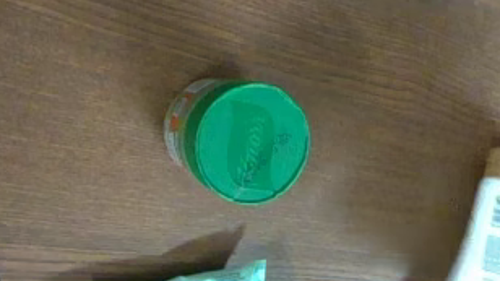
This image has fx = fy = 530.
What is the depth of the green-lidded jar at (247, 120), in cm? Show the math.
True size ≈ 6.2 cm
Edges: (206, 184), (271, 85)
Size in the image = sqrt((271 - 206)^2 + (184 - 85)^2) = 118 px
Depth = focal length * true size / size in the image = 530 * 6.2 / 118 = 27.8 cm
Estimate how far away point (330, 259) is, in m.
0.40
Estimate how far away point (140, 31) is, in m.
0.34
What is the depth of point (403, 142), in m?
0.42
